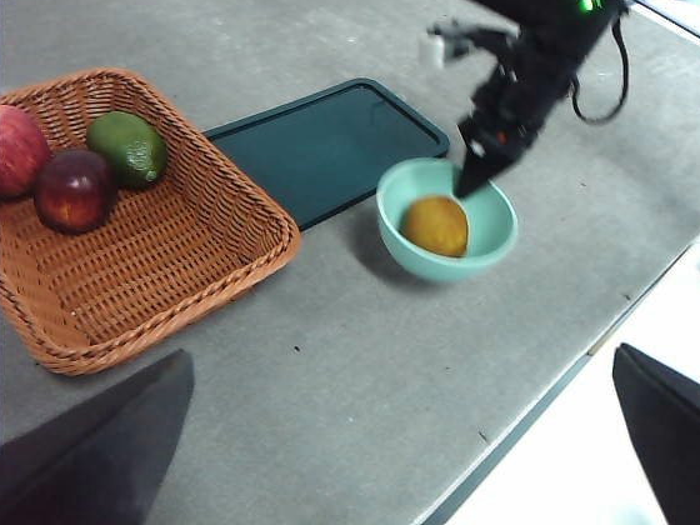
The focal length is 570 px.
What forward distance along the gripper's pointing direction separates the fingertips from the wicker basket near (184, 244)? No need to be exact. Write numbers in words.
Fourteen inches.

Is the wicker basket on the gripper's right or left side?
Left.

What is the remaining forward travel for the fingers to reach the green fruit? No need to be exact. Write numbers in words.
Fifteen inches.

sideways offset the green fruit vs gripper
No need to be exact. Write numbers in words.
Nine inches to the left.

